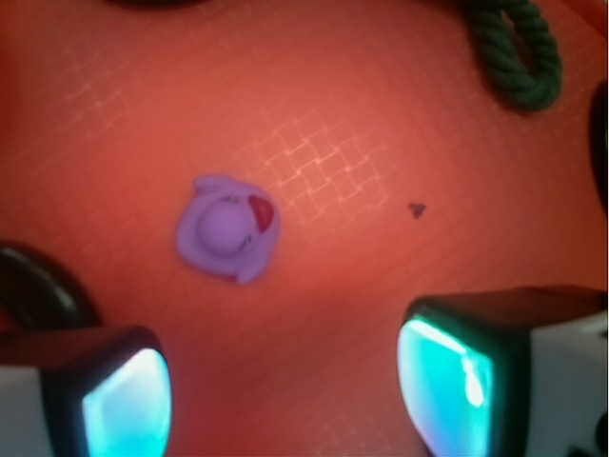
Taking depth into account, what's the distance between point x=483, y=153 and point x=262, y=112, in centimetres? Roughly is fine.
around 9 cm

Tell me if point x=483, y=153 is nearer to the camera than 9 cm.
no

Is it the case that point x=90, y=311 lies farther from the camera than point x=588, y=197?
no

